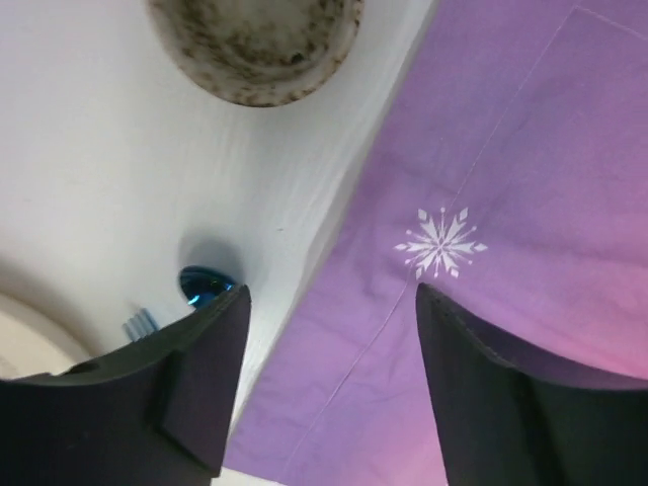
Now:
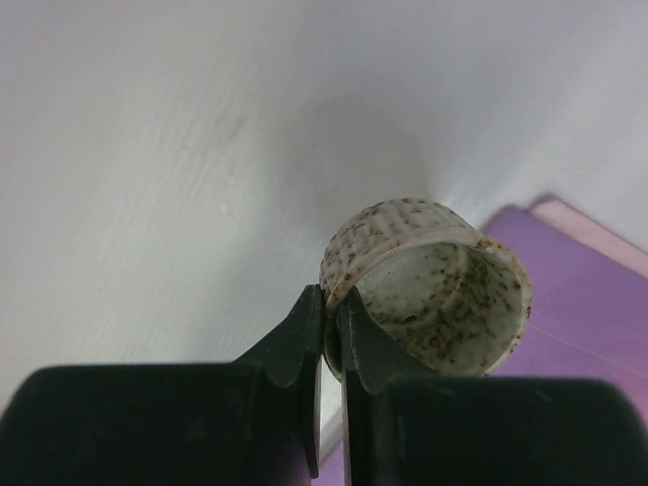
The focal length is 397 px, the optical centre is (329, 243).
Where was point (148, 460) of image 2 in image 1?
on the gripper
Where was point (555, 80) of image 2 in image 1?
out of view
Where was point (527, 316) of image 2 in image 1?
moved
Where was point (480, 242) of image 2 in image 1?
moved
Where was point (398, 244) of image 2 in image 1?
moved
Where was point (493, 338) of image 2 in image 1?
moved
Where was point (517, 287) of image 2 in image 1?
moved
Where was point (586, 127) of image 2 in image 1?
out of view
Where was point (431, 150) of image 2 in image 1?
out of view
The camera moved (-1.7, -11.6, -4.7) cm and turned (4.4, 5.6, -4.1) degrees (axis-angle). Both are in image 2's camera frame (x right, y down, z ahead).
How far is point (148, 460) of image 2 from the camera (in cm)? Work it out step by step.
Match in image 1: it moves with the camera, so can't triangulate
Depth ≈ 2.9 cm
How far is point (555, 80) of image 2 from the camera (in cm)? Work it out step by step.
Match in image 1: out of view, so can't triangulate
Depth ≈ 16.7 cm
